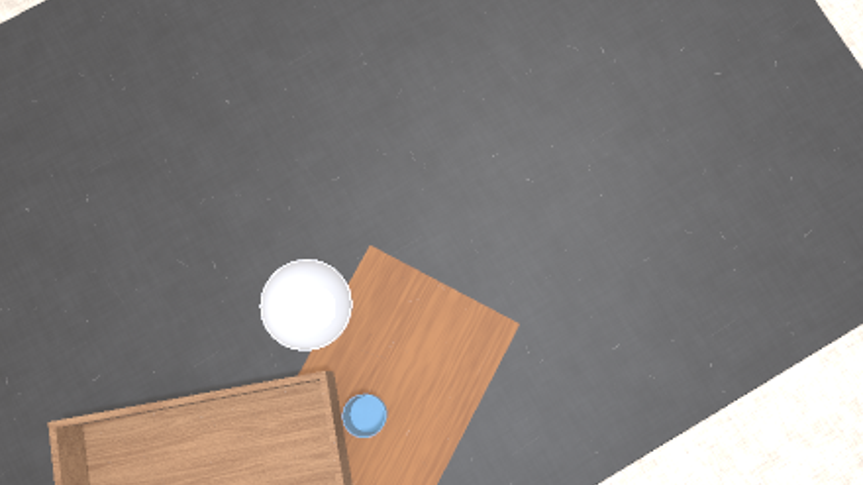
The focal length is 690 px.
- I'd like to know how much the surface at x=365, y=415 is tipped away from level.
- roughly 1 degree
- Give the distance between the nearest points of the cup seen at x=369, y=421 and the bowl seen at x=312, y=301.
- roughly 8.0 cm
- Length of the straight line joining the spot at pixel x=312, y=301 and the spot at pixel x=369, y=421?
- roughly 19.1 cm
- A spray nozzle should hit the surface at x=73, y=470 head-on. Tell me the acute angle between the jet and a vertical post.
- roughly 90 degrees
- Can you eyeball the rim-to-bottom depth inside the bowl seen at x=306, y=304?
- roughly 5.2 cm
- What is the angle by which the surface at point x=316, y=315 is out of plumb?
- roughly 90 degrees
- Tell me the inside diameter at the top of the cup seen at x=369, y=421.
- roughly 5.5 cm
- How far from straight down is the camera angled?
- roughly 12 degrees
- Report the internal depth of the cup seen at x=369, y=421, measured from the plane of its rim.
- roughly 6.3 cm
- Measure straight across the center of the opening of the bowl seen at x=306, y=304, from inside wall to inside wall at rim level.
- roughly 12.3 cm
